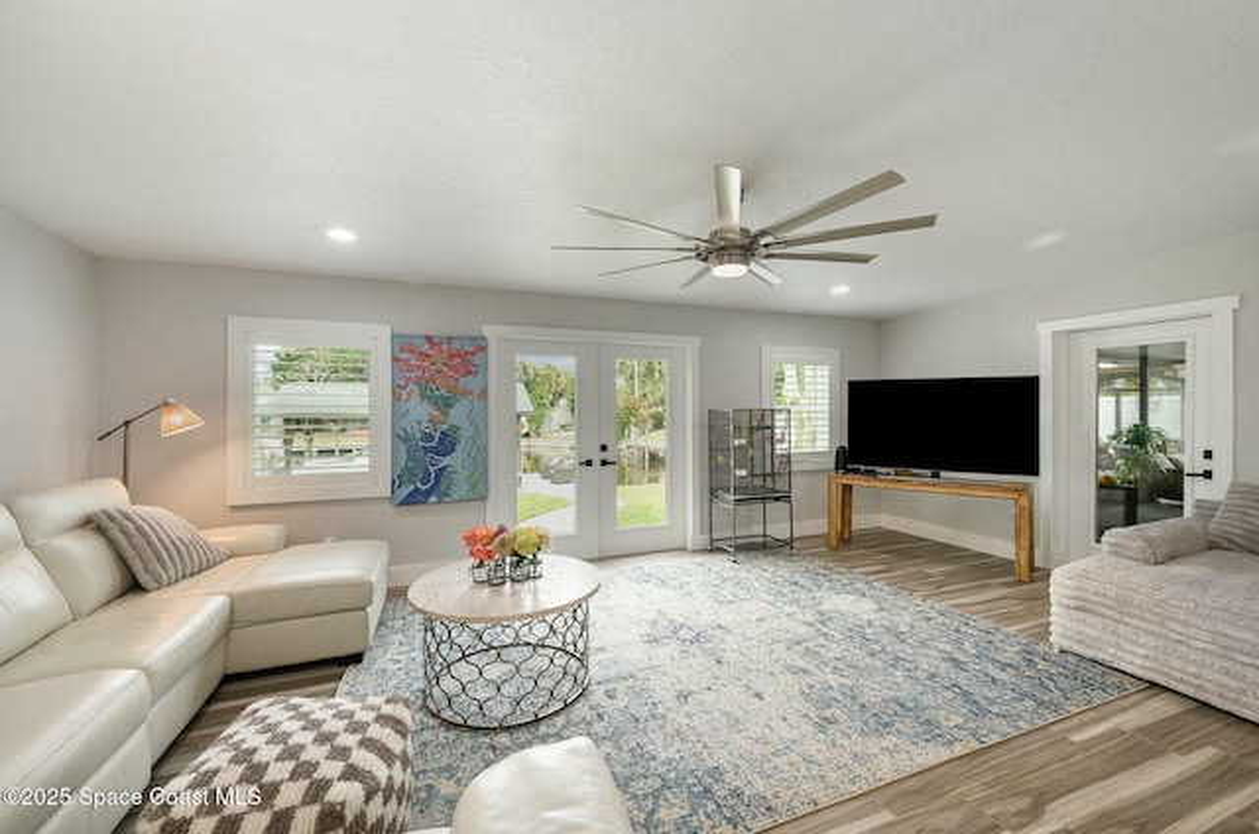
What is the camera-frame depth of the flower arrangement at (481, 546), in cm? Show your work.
Opposite edges: (461, 535), (507, 535)
Real size across the line of sight ~ 23.1 cm
Size in the image = 507 - 461 = 46 px
Focal length ~ 510 px
Depth = focal length * real size / size in the image = 510 * 23.1 / 46 = 256.1 cm
